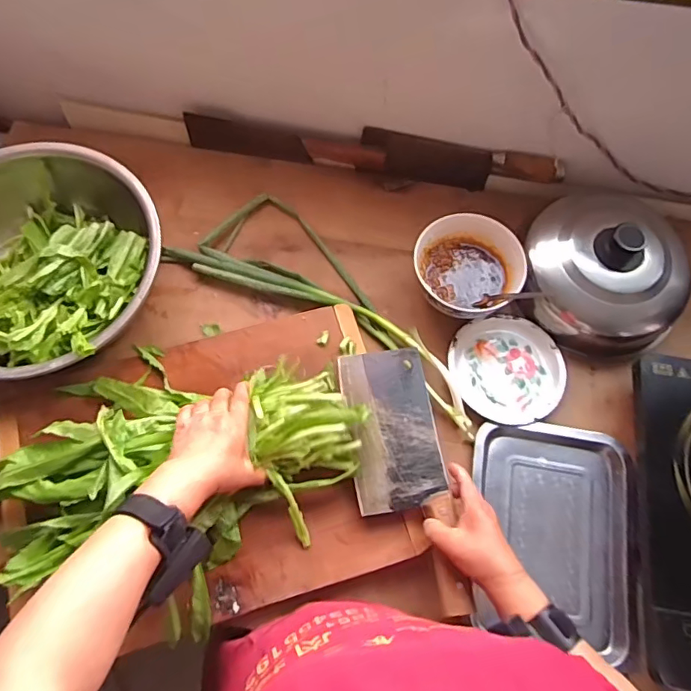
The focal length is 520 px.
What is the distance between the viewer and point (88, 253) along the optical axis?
626 millimetres

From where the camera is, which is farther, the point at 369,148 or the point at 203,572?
the point at 369,148

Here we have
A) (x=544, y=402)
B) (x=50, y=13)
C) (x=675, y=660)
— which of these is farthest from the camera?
(x=50, y=13)

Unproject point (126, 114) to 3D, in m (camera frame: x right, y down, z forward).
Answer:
(-0.342, -0.361, 0.814)

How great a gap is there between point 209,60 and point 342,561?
751 millimetres

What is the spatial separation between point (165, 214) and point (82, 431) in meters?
0.330

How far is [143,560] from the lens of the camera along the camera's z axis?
0.407 metres

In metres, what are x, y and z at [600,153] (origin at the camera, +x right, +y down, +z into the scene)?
(0.333, -0.251, 0.680)

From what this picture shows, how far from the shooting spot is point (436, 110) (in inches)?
31.42

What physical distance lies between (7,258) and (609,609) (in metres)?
0.845

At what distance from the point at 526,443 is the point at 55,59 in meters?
0.850

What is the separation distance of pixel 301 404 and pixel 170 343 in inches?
8.41

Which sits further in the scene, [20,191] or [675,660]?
[20,191]

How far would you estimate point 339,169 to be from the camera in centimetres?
78.3

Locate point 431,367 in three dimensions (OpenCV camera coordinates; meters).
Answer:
(0.106, 0.027, 0.647)

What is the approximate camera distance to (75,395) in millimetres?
618

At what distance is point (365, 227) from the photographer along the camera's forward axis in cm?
74.3

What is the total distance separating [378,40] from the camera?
772 mm

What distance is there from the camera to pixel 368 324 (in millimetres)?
679

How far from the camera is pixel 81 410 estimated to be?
0.616 m

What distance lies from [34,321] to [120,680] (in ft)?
3.250

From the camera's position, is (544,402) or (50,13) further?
(50,13)

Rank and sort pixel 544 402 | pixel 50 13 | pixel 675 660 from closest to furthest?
pixel 675 660 < pixel 544 402 < pixel 50 13
